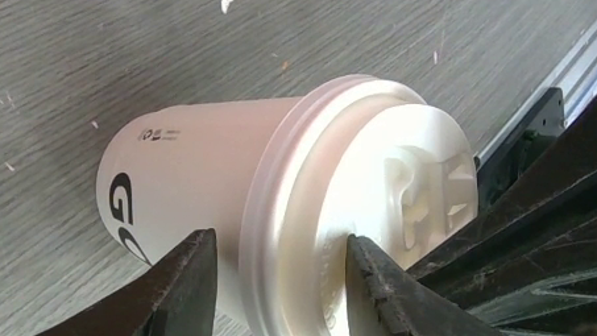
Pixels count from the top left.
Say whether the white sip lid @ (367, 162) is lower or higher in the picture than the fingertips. Higher
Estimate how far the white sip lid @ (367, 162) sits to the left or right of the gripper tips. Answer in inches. Right 1 inch
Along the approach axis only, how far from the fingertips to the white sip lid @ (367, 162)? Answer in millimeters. 15 millimeters
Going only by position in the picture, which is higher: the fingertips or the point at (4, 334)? The fingertips
